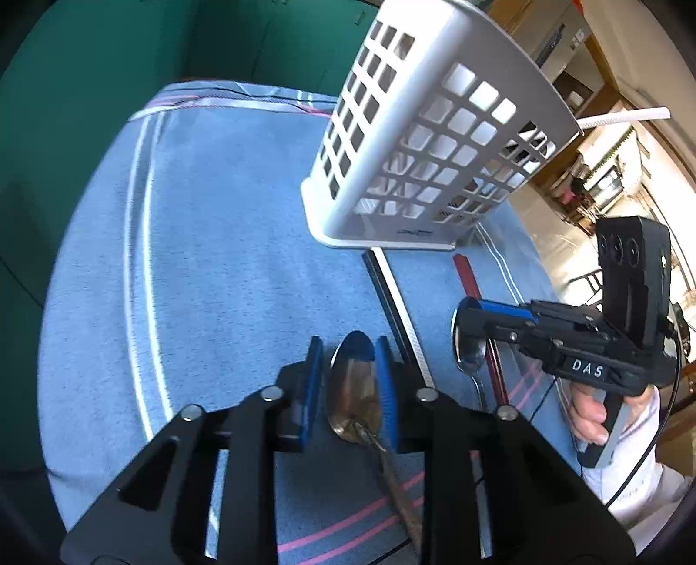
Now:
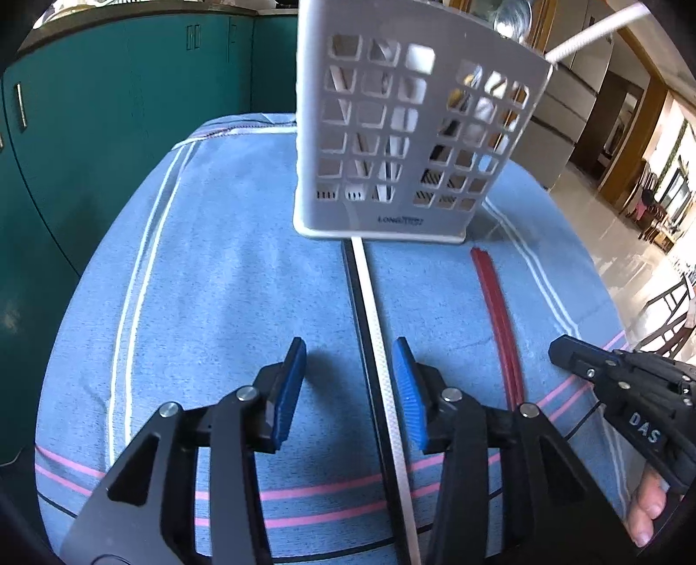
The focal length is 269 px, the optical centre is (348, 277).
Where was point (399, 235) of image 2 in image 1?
[409, 244]
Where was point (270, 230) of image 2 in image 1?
[289, 238]
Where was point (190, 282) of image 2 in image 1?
[215, 313]
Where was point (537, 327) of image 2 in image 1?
hidden
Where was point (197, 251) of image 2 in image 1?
[210, 269]
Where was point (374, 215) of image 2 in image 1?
[396, 228]
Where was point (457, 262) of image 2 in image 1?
[451, 268]
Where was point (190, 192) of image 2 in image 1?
[174, 181]
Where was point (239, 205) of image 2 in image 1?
[242, 203]
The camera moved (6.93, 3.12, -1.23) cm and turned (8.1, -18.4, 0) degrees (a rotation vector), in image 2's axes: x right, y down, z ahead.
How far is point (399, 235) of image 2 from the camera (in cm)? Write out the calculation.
Same point in image 1: (409, 244)
Lens distortion: small
Without the rotation = (409, 244) rotated by (-8.1, 18.4, 0) degrees = (510, 281)
Shift in x = 510 - 399 = 111 px
Pixels from centre = 510 - 348 = 162 px
Depth = (focal length * move right - pixels from centre * move ahead) / shift = (269 * 6.93 - 162 * (-1.23)) / 111 = (1864.17 - (-199.26)) / 111 = 2063.43 / 111 = 18.6 cm
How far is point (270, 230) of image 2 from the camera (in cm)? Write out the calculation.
Same point in image 1: (289, 238)
Lens distortion: small
Without the rotation = (289, 238) rotated by (-8.1, 18.4, 0) degrees = (377, 277)
Shift in x = 377 - 270 = 107 px
Pixels from centre = 377 - 348 = 29 px
Depth = (focal length * move right - pixels from centre * move ahead) / shift = (269 * 6.93 - 29 * (-1.23)) / 107 = (1864.17 - (-35.67)) / 107 = 1899.84 / 107 = 17.8 cm
